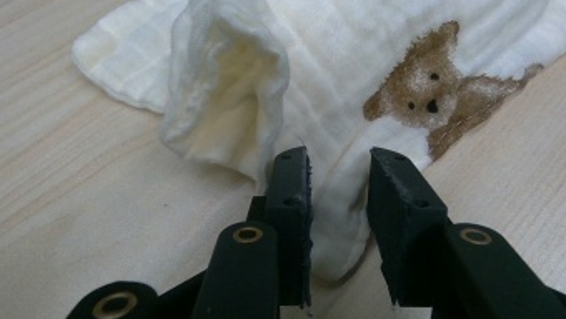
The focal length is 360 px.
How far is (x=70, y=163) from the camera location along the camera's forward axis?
0.125m

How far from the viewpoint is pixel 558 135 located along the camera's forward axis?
116 mm

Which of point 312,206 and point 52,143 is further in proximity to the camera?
point 52,143

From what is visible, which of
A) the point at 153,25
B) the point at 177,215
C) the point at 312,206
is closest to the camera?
the point at 312,206

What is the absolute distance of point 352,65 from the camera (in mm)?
112

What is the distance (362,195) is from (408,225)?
0.026 metres

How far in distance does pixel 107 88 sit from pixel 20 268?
0.208ft

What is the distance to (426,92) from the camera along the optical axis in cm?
11.6

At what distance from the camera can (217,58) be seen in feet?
0.279

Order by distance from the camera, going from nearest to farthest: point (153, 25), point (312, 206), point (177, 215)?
point (312, 206), point (177, 215), point (153, 25)

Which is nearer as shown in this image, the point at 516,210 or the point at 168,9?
the point at 516,210

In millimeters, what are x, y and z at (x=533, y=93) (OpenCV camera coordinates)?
(89, -23, 122)

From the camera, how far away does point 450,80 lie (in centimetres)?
11.8

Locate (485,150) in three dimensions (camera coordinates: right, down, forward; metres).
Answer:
(0.067, -0.003, 0.116)

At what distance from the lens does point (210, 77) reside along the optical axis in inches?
3.44

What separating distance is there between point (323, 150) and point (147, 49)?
0.083 metres

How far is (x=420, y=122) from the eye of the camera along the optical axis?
11.0 centimetres

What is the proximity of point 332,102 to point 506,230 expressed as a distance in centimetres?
6.7

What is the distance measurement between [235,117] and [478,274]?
65 millimetres

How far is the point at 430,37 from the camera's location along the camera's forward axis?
0.375 feet

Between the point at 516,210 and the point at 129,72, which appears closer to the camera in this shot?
the point at 516,210

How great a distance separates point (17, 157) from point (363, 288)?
12.1 cm

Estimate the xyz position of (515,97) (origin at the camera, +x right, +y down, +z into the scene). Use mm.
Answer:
(82, -22, 122)
